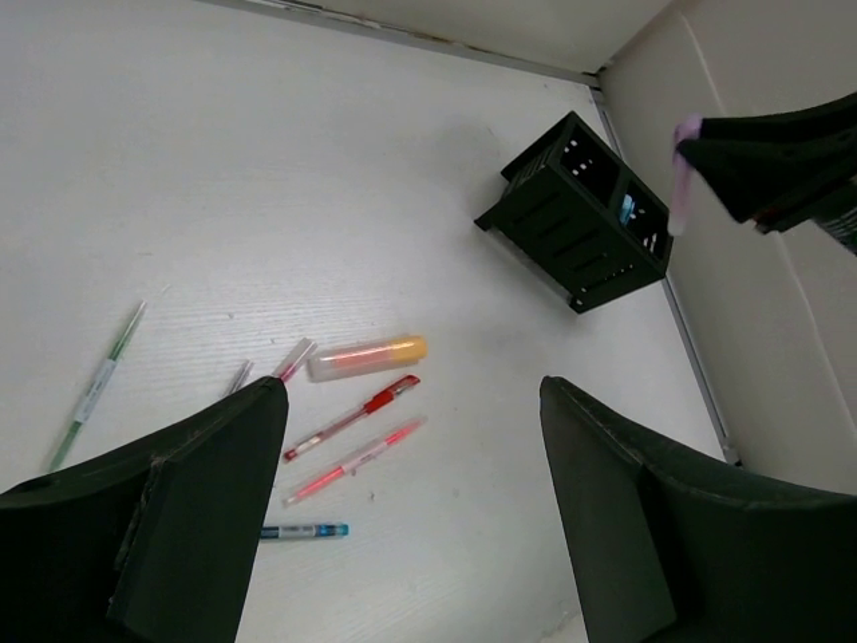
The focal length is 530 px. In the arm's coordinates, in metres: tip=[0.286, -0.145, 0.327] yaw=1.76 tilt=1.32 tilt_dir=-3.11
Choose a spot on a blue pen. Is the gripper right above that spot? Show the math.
Blue pen: at (296, 535)
Going straight down, the gripper lands at: (216, 486)
Offset right in the picture: about 0.066 m
Offset up in the picture: about -0.035 m
Picture right, in the arm's axes = (cos(yaw), sin(yaw)) = (cos(1.76), sin(1.76)) = (-0.188, 0.982)
Picture up, in the arm's axes = (-sin(yaw), cos(yaw)) = (-0.982, -0.188)
Move = offset right * picture right + offset up * picture up = 0.066 * (-0.188, 0.982) + (-0.035) * (-0.982, -0.188) = (0.022, 0.071) m
New position = tip + move = (0.286, -0.145) + (0.022, 0.071) = (0.308, -0.074) m
Distance to move = sqrt(0.022^2 + 0.071^2) = 0.074 m
Lined up (within 0.02 m)? 0.074 >= 0.02, so no
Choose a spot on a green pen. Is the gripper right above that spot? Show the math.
Green pen: at (85, 409)
Going straight down, the gripper lands at: (216, 486)
Offset right in the picture: about -0.097 m
Offset up in the picture: about 0.048 m
Picture right, in the arm's axes = (cos(yaw), sin(yaw)) = (cos(1.76), sin(1.76)) = (-0.188, 0.982)
Picture up, in the arm's axes = (-sin(yaw), cos(yaw)) = (-0.982, -0.188)
Move = offset right * picture right + offset up * picture up = -0.097 * (-0.188, 0.982) + 0.048 * (-0.982, -0.188) = (-0.029, -0.104) m
New position = tip + move = (0.286, -0.145) + (-0.029, -0.104) = (0.257, -0.249) m
Distance to move = sqrt((-0.029)^2 + (-0.104)^2) = 0.108 m
Lined up (within 0.02 m)? 0.108 >= 0.02, so no
